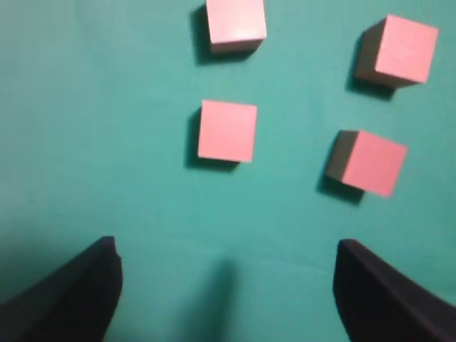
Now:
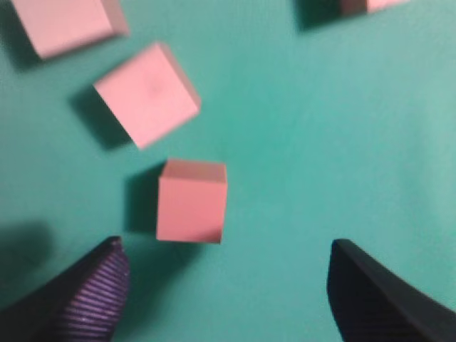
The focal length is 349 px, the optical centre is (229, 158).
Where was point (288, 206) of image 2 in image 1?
out of view
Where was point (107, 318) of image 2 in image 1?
on the gripper
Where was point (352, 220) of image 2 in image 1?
out of view
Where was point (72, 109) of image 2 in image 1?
out of view
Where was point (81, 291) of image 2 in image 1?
on the gripper
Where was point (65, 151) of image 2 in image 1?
out of view
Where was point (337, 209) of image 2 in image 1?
out of view
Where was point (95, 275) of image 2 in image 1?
on the gripper
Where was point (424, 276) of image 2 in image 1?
out of view
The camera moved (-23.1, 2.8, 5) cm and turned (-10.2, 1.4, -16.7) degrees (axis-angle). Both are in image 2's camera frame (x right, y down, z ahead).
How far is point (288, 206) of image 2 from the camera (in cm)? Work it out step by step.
In image 1: out of view, so can't triangulate
Estimated depth: about 19.2 cm
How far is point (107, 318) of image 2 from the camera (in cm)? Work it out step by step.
In image 1: it moves with the camera, so can't triangulate
Estimated depth: about 10.1 cm
